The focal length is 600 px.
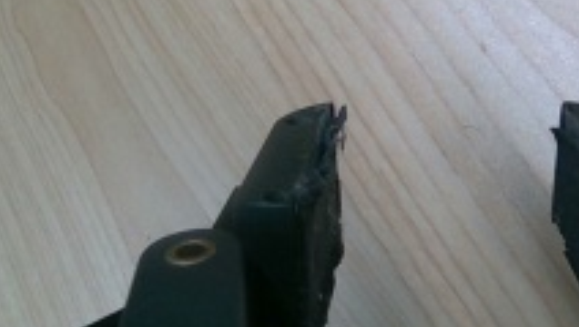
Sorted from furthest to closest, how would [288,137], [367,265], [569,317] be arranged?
1. [367,265]
2. [569,317]
3. [288,137]

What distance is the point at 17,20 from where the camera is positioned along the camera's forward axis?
0.687ft

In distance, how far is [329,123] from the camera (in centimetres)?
9.8

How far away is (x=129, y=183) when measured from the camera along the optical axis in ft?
0.573

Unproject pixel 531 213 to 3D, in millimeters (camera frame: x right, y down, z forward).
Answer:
(54, 12, 126)

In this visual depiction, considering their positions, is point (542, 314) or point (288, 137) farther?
point (542, 314)

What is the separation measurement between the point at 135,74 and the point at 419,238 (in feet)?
0.321

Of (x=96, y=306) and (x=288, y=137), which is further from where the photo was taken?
(x=96, y=306)

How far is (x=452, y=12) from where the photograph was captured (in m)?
0.145

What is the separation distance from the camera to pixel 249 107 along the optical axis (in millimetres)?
164

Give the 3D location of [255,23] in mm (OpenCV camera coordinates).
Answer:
(-9, -40, 169)

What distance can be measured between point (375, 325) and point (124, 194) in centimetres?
8.0

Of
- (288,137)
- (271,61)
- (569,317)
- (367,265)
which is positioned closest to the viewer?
(288,137)

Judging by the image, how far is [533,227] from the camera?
12.5 cm

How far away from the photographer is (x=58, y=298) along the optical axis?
176 mm

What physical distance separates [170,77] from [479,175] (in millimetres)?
93

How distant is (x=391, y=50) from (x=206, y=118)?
55 mm

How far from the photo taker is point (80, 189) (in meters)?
0.181

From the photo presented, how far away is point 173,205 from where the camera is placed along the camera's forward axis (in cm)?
16.7

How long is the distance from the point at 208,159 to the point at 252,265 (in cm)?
9.1

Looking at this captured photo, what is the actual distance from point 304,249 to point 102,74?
13.1cm

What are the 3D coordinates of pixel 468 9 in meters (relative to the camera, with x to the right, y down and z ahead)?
(0.045, -0.039, 0.143)
